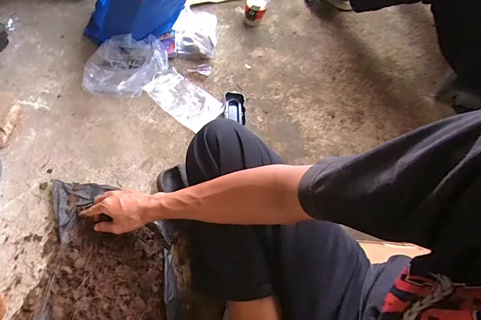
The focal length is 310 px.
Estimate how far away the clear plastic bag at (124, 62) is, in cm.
78.7
